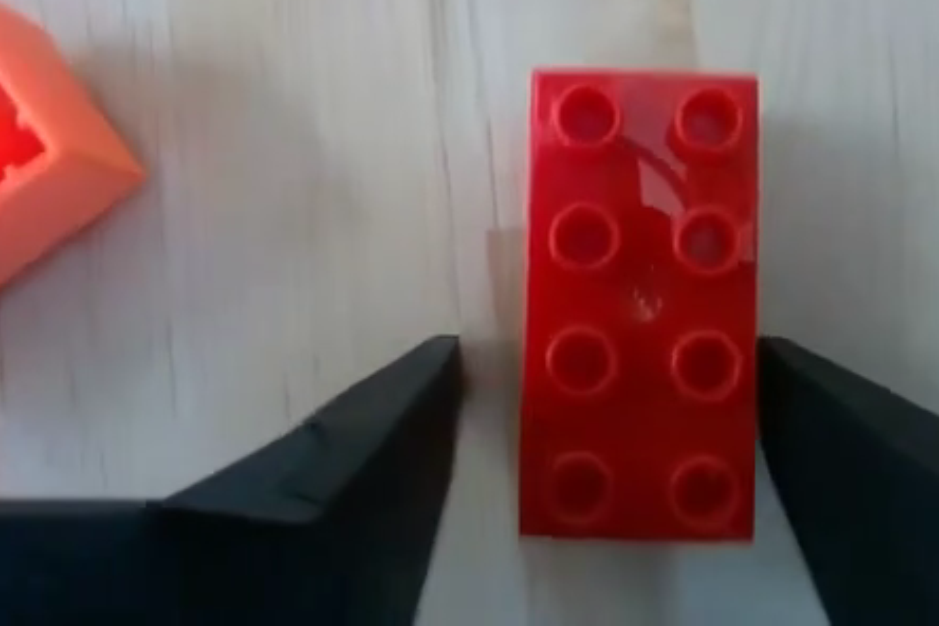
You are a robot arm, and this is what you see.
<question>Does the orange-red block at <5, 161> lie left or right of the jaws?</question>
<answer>left</answer>
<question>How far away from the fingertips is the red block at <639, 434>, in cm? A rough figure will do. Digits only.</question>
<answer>2</answer>
